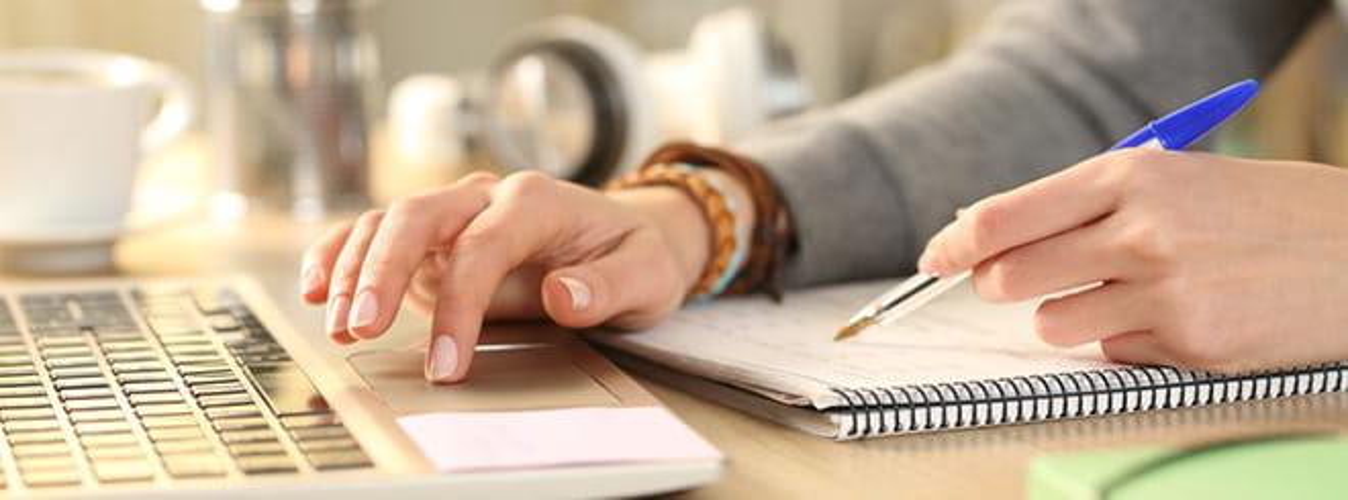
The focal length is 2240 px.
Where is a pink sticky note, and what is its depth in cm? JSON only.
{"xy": [554, 439], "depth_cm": 55.1}
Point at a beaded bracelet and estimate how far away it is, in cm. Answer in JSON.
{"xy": [764, 215], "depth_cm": 80.0}
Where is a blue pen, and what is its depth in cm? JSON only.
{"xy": [1144, 137], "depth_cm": 65.8}
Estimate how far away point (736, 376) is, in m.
0.629
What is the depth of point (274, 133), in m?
1.052
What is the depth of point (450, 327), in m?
0.634
